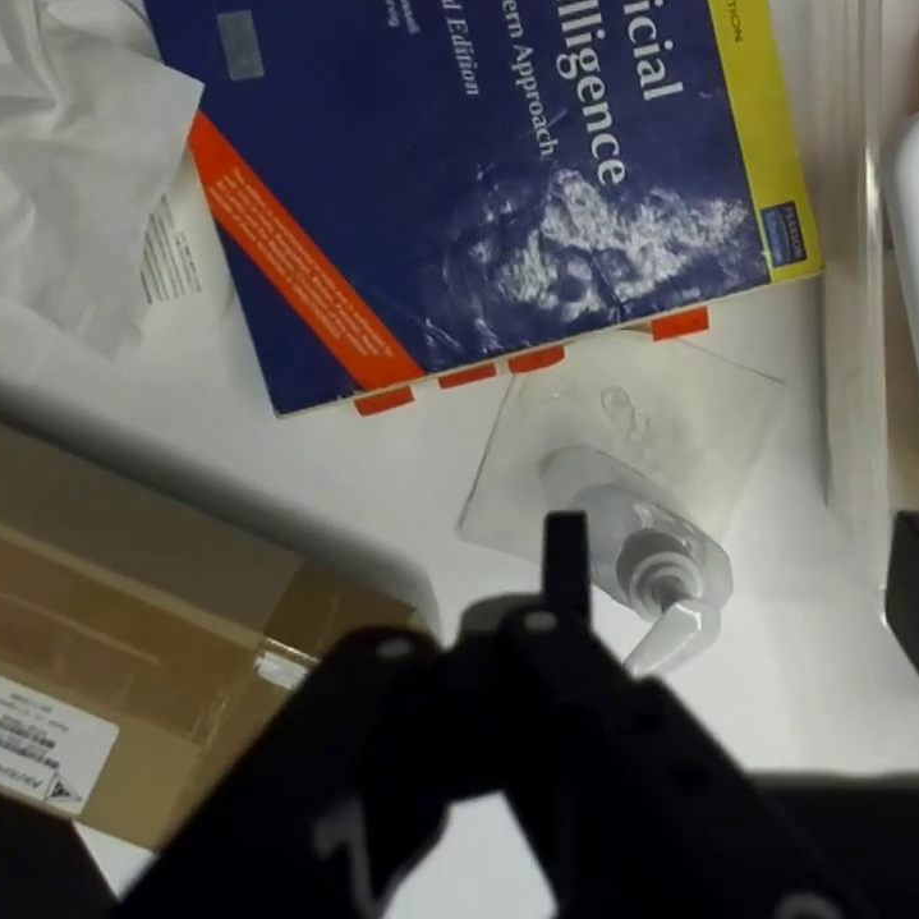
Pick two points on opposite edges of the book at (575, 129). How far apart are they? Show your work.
Real size ≈ 24.1 cm
Edge pixels: (211, 207), (783, 85)
Size in pixels = √((783 − 211)² + (207 − 85)²) = 585 px
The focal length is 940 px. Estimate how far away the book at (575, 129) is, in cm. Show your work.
Depth = focal length × real size / size in pixels = 940 × 24.1 / 585 = 38.7 cm
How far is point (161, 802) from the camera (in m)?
0.410
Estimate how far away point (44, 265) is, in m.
0.403
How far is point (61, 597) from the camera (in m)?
0.381
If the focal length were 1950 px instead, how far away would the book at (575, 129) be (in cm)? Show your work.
Depth = focal length × real size / size in pixels = 1950 × 24.1 / 585 = 80.3 cm
